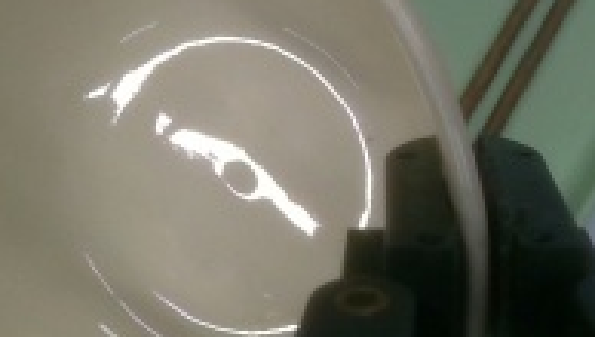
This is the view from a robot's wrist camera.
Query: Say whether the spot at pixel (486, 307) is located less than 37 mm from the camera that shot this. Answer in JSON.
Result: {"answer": false}
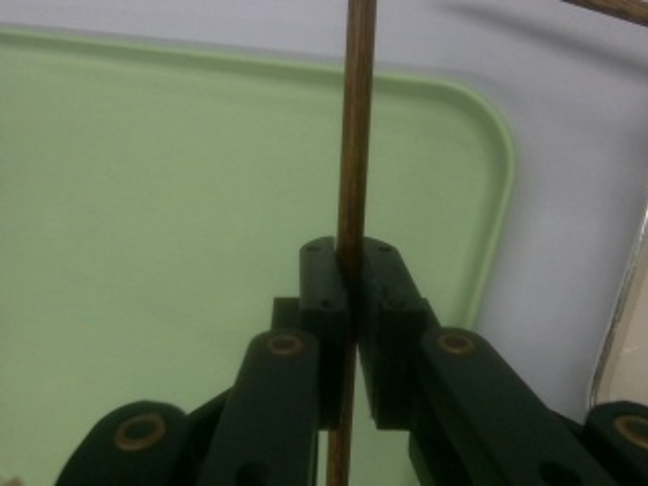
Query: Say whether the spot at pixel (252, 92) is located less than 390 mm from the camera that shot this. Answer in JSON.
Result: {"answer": true}
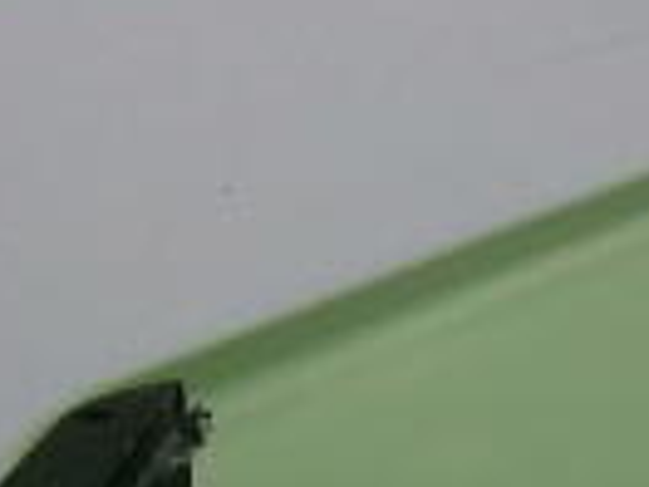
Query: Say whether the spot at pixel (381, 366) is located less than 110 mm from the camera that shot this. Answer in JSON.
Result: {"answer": false}
